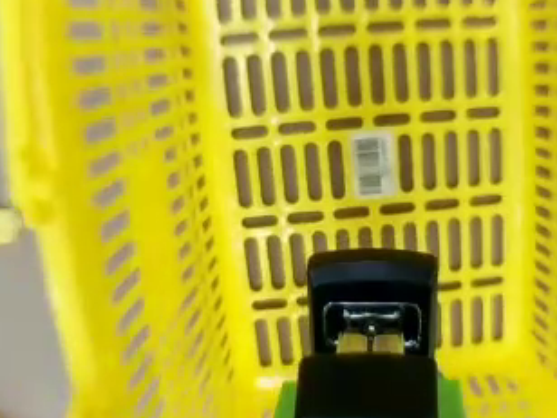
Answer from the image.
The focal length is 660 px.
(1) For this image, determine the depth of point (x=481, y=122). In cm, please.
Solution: 36.7 cm
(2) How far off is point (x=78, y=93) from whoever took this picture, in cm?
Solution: 21.7 cm
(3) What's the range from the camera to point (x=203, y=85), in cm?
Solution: 36.5 cm
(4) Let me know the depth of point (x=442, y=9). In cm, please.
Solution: 35.4 cm
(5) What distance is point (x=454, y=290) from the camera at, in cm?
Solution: 39.6 cm
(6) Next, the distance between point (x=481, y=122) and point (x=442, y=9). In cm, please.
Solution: 6.9 cm
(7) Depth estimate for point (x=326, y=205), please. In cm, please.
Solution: 38.3 cm
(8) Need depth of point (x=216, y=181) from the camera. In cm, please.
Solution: 37.9 cm
